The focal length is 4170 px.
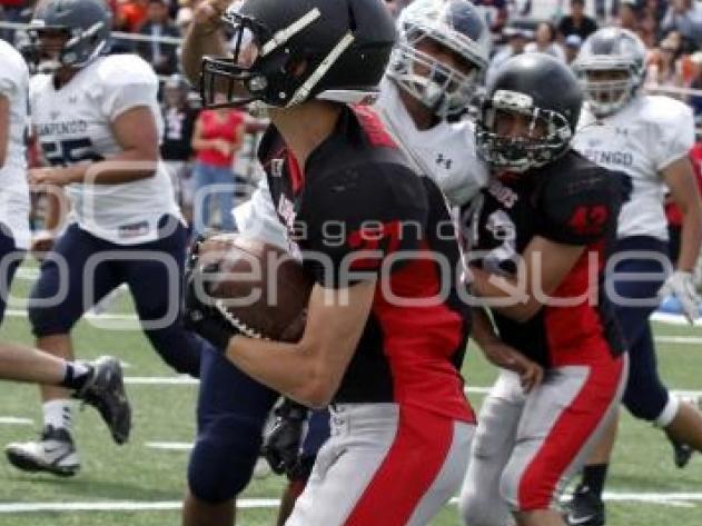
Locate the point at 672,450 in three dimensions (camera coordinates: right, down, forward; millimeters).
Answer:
(1320, 772, 17157)

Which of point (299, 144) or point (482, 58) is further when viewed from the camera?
point (482, 58)

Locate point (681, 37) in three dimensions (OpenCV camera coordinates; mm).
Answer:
(2810, -1920, 35519)

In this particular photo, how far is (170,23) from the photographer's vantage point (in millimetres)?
37258

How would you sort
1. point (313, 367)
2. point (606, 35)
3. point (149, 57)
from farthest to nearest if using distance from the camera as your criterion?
point (149, 57), point (606, 35), point (313, 367)

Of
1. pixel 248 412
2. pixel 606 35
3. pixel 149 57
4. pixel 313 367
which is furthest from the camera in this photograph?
pixel 149 57

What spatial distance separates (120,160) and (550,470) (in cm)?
470

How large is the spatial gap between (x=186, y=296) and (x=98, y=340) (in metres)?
14.2

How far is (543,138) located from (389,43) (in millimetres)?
2895

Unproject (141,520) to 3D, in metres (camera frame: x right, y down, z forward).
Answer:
(-0.64, 0.79, 12.84)

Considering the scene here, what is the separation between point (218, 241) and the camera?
767 cm

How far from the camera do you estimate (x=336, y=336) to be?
7.29 meters

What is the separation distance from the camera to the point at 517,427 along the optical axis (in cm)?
1079

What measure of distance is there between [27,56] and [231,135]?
15484 mm

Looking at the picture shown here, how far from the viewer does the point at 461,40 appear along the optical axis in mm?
10375

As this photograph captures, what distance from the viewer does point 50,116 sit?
595 inches

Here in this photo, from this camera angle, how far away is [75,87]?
589 inches

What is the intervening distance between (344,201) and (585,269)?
3.57 m

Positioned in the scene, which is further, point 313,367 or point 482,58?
point 482,58

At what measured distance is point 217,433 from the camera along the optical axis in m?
10.1

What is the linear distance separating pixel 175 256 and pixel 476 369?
6.40 meters

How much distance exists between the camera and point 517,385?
427 inches

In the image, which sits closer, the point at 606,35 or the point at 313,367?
the point at 313,367
